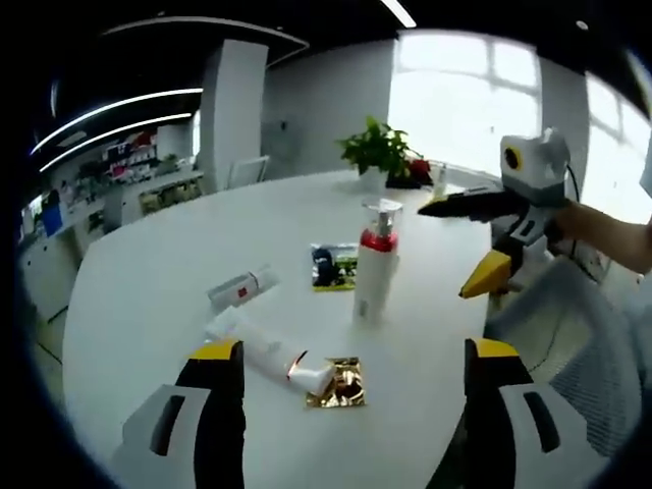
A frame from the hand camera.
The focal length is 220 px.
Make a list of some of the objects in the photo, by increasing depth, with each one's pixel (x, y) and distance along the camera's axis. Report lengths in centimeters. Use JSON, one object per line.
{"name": "gold foil packet", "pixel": [345, 389], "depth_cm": 19.6}
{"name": "white squeeze tube", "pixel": [279, 360], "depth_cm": 19.7}
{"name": "clear bottle", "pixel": [376, 266], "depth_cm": 23.7}
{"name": "small white tube", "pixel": [237, 290], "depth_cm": 29.7}
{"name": "green potted plant", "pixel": [379, 152], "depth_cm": 92.2}
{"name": "red flower", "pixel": [419, 166], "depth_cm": 133.5}

